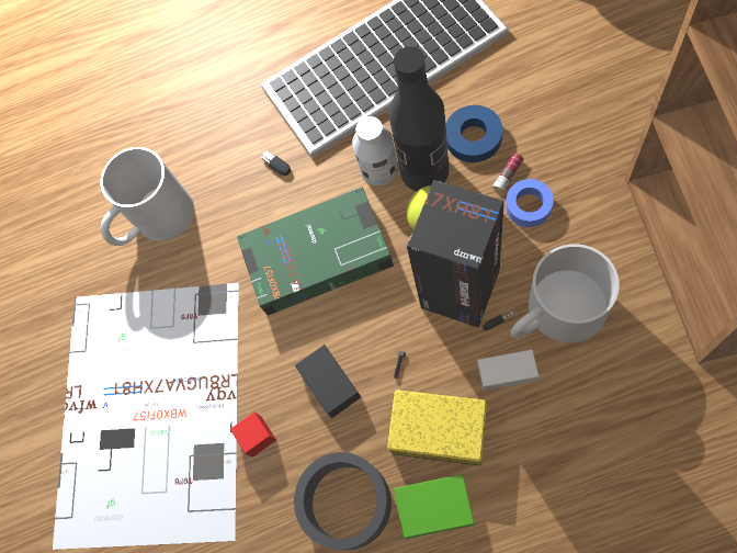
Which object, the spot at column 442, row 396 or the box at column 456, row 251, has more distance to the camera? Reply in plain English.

I think the spot at column 442, row 396.

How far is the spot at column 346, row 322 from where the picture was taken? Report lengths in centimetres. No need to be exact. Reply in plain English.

I'd estimate 93 cm.

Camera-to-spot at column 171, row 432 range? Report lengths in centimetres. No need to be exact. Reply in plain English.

About 91 cm from the camera.

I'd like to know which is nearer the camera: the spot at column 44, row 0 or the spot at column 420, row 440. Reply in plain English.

The spot at column 420, row 440, it seems.

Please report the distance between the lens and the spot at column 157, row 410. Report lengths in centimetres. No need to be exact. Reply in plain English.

Close to 92 cm.

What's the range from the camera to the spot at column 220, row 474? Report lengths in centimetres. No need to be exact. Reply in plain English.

Approximately 89 cm.

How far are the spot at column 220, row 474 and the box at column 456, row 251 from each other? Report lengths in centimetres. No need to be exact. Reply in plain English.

They're about 38 cm apart.

